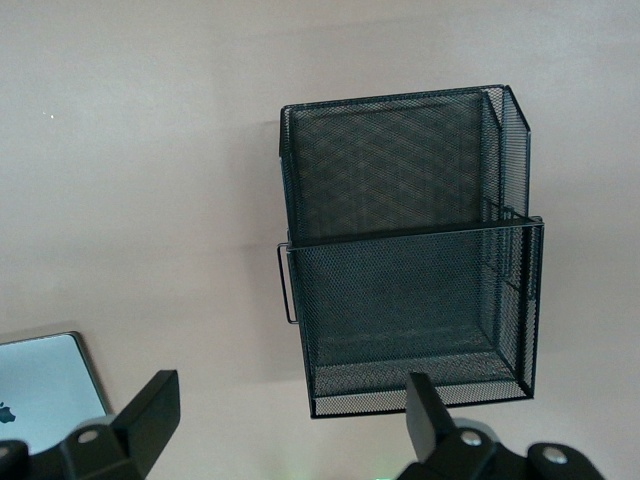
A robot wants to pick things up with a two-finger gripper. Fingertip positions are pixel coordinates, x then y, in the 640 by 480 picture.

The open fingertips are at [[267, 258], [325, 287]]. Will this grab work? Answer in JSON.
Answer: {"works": true}

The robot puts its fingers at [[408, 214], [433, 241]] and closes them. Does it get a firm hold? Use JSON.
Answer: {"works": false, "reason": "off_balance"}

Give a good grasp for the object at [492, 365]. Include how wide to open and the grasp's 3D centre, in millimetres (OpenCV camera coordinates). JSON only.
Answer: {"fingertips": [[290, 318], [315, 316]], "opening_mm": 27, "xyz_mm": [-22, 84, 434]}

